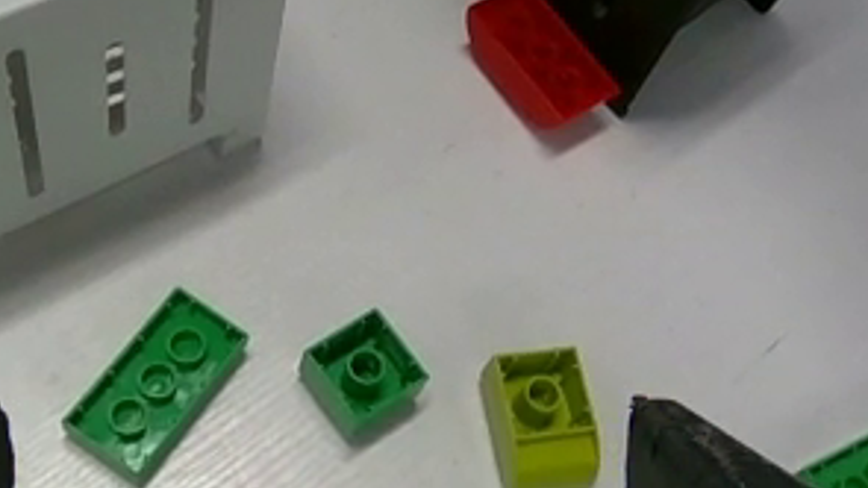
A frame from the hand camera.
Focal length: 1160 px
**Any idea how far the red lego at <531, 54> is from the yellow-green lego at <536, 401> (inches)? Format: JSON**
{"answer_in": 5.7}

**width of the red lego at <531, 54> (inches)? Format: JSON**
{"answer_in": 1.6}

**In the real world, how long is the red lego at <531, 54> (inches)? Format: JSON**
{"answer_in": 2.5}

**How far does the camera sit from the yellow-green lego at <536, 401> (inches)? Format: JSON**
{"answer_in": 16.5}

